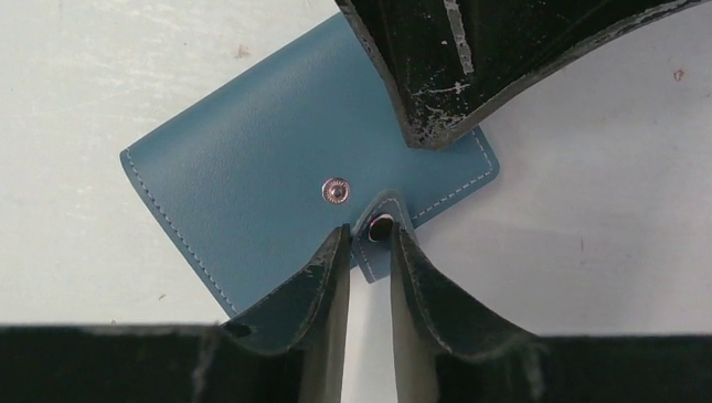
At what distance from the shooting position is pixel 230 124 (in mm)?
149

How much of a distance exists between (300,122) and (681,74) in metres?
0.145

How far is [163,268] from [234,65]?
79mm

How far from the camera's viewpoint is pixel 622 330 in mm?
201

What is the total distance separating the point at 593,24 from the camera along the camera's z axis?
3.52 inches

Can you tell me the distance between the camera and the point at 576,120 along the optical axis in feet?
0.576

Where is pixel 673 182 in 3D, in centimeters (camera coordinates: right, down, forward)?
(12.8, -0.8, 18.5)

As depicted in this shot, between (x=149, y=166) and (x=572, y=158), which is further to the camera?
(x=572, y=158)

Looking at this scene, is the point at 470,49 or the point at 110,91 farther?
the point at 110,91

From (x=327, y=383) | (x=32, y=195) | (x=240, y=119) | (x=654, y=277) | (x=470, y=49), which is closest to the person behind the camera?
(x=327, y=383)

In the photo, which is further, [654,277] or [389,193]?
[654,277]

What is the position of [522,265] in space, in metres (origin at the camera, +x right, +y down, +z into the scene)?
(0.067, 0.026, 0.190)

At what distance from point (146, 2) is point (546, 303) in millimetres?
187

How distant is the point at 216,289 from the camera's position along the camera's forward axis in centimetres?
15.9

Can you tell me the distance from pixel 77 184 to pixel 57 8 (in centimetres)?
5.9

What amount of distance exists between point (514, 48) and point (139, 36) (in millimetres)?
122

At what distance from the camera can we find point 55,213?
171mm

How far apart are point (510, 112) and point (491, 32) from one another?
0.075 meters

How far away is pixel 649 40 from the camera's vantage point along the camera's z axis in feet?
0.556

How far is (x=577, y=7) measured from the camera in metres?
0.091

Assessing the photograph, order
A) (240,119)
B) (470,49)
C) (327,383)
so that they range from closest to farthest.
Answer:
(327,383), (470,49), (240,119)

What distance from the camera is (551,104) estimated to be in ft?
0.568

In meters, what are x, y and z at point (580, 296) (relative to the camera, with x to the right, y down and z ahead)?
(0.093, 0.039, 0.195)
